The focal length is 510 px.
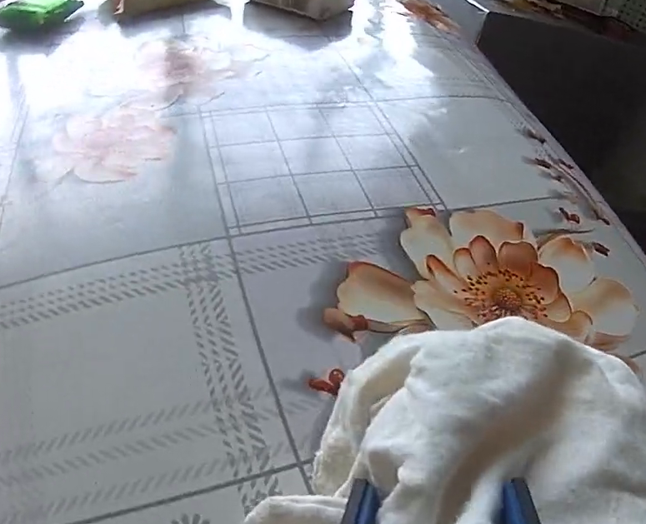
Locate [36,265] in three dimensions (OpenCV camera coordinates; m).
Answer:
(-0.116, -0.005, 0.184)

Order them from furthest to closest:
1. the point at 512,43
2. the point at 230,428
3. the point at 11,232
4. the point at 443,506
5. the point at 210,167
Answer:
1. the point at 512,43
2. the point at 210,167
3. the point at 11,232
4. the point at 230,428
5. the point at 443,506

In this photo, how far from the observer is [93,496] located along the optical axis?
129mm

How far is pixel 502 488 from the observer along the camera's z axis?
0.317ft

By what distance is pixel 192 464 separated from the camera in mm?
140

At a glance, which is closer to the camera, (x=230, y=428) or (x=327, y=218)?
(x=230, y=428)

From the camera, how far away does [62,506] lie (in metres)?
0.125

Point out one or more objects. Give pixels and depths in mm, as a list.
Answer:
- white cloth [515, 423]: 110 mm
- dark cabinet [565, 73]: 894 mm
- flowered table [98, 281]: 181 mm

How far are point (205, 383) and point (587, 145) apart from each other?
1207mm

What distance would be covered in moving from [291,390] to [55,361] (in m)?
0.084

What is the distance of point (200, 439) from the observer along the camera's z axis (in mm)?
146

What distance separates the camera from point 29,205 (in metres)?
0.206

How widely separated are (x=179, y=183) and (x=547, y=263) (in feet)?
0.557

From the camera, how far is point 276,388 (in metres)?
0.161

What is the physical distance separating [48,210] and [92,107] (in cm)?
8.6

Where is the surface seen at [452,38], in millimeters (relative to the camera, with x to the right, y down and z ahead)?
(98, -195, 400)

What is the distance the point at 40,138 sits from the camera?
0.239 meters

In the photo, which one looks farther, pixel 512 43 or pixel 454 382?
pixel 512 43
